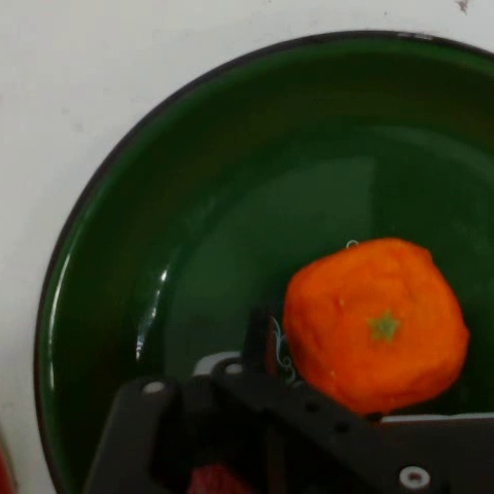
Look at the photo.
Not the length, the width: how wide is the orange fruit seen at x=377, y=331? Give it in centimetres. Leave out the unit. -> 5.4
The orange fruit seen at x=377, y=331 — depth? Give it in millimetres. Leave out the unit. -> 185
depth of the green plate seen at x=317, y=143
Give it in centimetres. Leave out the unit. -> 24.7
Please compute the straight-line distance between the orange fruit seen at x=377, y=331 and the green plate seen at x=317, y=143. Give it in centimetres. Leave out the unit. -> 9.2
